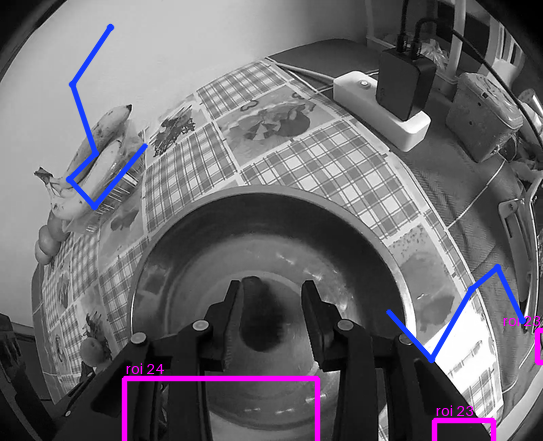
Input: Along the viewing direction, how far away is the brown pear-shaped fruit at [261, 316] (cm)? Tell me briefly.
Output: About 16.1 centimetres from the camera.
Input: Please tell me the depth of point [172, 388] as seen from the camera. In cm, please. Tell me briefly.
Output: Point [172, 388] sits about 4.4 centimetres away.
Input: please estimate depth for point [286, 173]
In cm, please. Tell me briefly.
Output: It's 18.6 centimetres away.
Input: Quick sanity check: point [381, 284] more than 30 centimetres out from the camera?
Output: No
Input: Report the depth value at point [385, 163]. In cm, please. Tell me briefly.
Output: Approximately 16.3 centimetres.
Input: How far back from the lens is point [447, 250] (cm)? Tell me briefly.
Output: It's 13.3 centimetres away.
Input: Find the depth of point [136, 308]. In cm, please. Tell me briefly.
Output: Estimated at 16.1 centimetres.
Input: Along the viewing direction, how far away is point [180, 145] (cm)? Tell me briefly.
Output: I'd estimate 25.9 centimetres.
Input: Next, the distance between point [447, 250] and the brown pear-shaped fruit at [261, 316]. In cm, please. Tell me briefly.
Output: Just about 17.3 centimetres.
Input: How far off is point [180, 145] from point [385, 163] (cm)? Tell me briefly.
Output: I get 26.1 centimetres.
